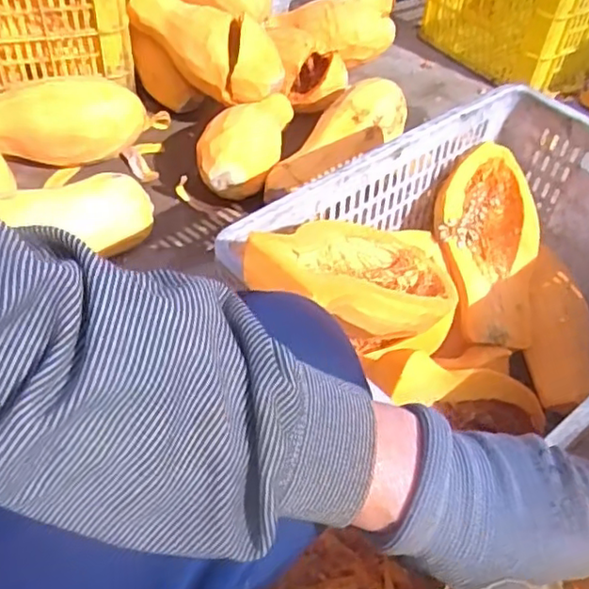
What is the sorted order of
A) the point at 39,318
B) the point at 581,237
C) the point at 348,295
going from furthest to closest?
the point at 581,237, the point at 348,295, the point at 39,318

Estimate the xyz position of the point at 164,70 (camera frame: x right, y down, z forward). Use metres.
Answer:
(-0.236, -0.406, 1.155)

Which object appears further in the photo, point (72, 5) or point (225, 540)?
point (72, 5)

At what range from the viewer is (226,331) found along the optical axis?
241 mm

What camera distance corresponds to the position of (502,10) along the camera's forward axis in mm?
1408

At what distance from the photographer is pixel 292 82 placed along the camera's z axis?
1.247 m

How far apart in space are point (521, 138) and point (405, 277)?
336mm

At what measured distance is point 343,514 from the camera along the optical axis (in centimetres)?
26.0

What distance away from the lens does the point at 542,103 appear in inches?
34.24

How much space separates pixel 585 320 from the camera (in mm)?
853

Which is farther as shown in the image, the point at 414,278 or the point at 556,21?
the point at 556,21

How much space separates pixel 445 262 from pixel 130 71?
722 mm

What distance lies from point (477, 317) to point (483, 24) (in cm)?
95.4

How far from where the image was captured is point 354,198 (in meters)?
0.753

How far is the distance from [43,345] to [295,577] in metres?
0.443

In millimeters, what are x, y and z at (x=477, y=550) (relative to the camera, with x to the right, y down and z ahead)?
(76, 107, 268)

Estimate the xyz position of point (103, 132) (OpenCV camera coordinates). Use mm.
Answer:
(-309, -264, 1037)

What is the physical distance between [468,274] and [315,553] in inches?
15.37

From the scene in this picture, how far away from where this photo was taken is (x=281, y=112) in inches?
45.59

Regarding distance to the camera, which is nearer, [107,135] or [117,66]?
[107,135]

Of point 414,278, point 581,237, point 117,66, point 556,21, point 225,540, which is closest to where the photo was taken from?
point 225,540

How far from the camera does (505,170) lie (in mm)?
900

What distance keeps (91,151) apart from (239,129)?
0.850 feet
